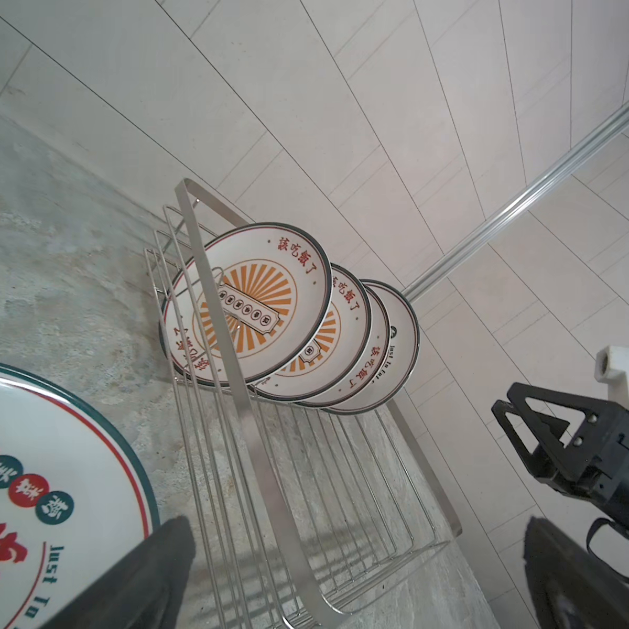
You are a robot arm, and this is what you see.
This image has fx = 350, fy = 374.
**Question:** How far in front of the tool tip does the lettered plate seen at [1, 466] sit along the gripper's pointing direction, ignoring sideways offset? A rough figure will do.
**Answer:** 8 centimeters from the fingertips.

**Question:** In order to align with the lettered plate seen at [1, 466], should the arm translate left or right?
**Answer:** I'm going with left.

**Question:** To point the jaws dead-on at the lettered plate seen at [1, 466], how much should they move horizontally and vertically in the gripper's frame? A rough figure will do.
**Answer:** It's 19 centimeters left and 6 centimeters down in the gripper's frame.

